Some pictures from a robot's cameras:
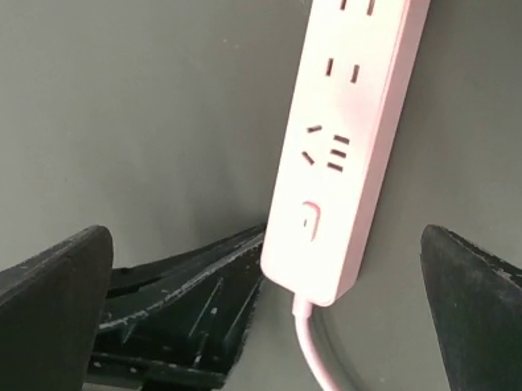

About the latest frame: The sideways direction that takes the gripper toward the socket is right.
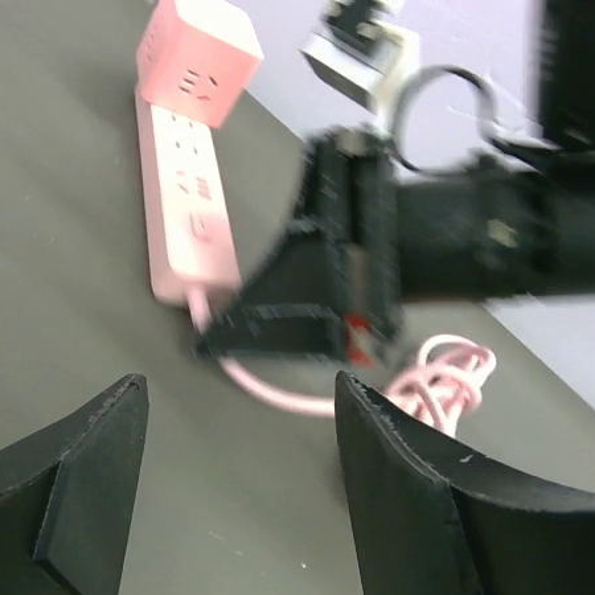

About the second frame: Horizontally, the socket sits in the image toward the left.
